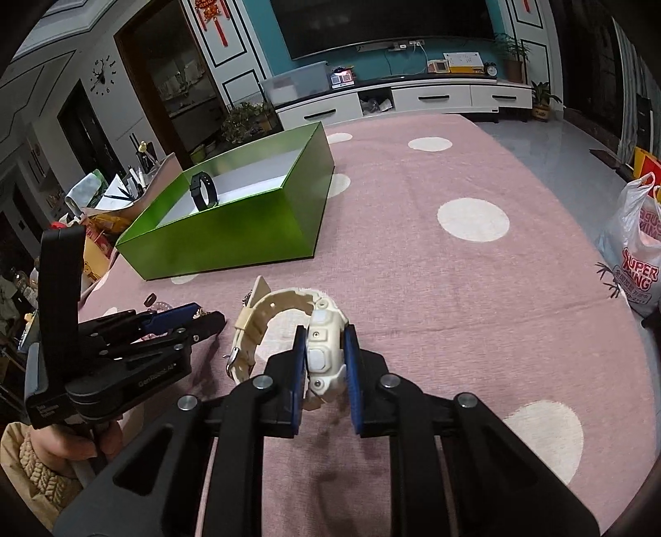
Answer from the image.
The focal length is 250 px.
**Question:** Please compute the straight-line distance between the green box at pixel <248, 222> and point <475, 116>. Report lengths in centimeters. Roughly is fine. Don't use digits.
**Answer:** Two hundred five centimetres

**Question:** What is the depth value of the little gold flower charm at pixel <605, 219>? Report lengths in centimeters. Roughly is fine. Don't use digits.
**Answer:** Can't see any little gold flower charm

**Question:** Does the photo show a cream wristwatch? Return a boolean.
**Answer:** True

